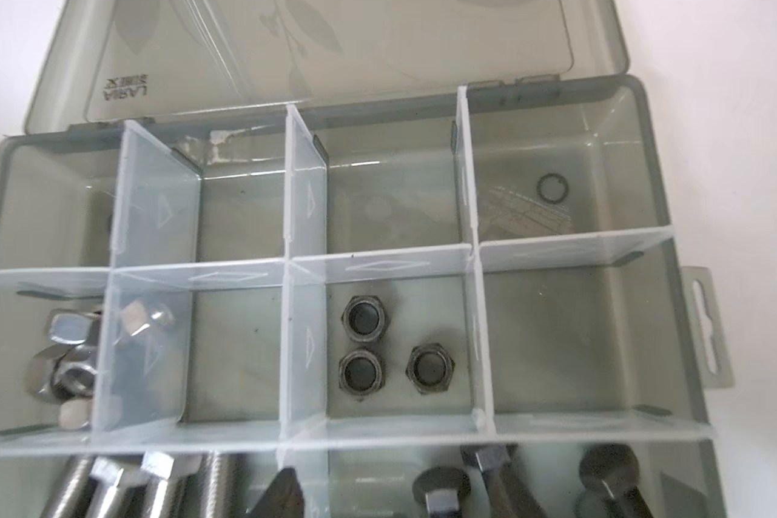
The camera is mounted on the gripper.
> Quick one: tapping the black nut at pixel (x=432, y=365) to move it farther from the silver nut at pixel (x=40, y=385). right or left side, as seen in the image?
Left
> From the camera's own point of view, is the silver nut at pixel (x=40, y=385) toward its right or left?
Left
